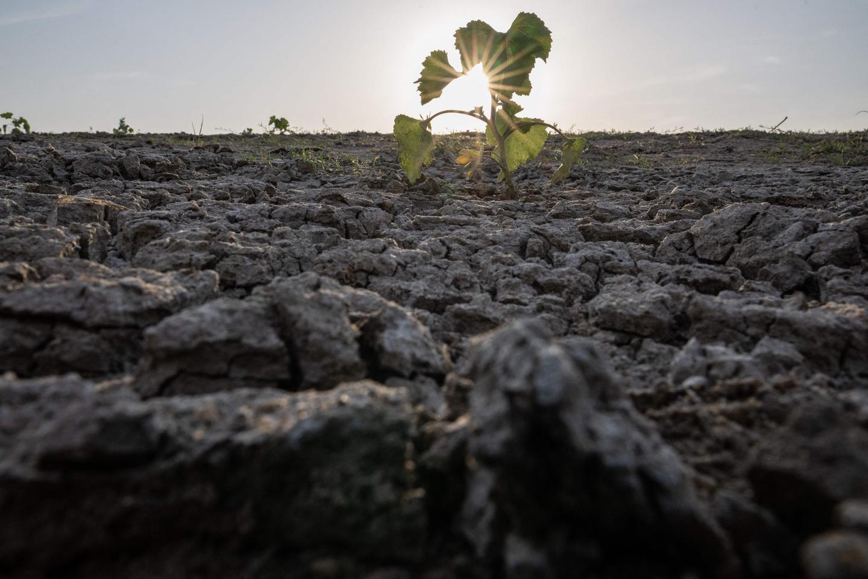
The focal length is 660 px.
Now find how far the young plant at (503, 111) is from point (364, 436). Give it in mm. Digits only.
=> 451
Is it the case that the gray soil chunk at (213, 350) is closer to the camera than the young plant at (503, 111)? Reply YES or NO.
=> YES
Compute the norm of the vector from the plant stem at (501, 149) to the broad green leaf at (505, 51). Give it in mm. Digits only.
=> 88
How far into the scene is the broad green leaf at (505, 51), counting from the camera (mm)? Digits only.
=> 605
